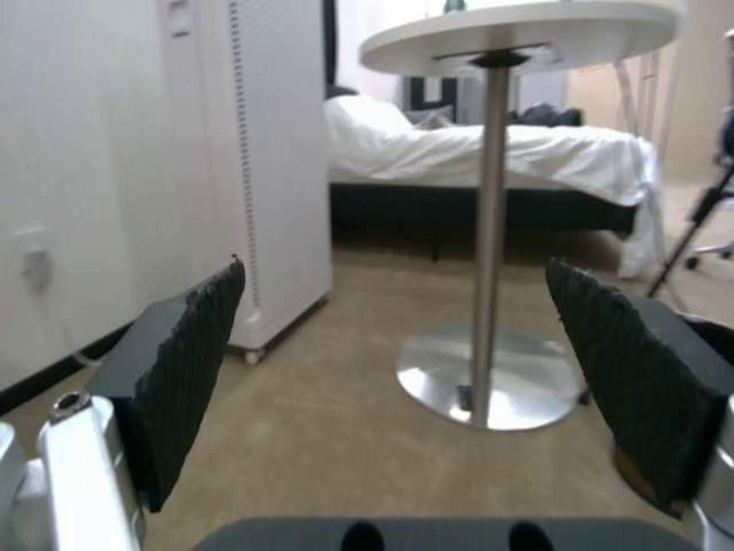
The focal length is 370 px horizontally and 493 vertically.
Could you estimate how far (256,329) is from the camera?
1.199 meters

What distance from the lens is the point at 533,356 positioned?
1.220 m

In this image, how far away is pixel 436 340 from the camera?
1.340 metres

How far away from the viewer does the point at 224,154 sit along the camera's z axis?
1.086 m

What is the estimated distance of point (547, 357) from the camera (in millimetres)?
1210

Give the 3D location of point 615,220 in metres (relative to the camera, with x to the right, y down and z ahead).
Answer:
(1.239, -0.198, 1.836)

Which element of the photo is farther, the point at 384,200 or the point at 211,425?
the point at 384,200

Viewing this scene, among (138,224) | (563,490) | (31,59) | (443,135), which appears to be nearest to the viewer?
(563,490)

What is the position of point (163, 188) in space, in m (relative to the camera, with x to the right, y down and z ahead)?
(-0.822, -0.258, 1.495)

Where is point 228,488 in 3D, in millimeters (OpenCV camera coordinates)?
(-307, 357, 820)

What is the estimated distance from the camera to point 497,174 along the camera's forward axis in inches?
40.03

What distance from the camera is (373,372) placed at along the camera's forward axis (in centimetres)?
120.1

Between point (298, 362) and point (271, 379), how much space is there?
113 millimetres

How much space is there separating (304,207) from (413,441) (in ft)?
2.516

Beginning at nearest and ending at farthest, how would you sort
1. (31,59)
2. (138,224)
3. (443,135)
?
(31,59) → (138,224) → (443,135)

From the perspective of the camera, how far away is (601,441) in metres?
0.914

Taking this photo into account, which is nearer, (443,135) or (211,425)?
(211,425)

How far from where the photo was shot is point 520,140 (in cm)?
188.6

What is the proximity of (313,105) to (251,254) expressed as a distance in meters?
0.521

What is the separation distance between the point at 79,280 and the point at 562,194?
82.44 inches

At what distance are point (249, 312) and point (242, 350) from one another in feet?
0.617

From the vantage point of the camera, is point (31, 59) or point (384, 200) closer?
point (31, 59)

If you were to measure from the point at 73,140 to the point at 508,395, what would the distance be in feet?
4.786
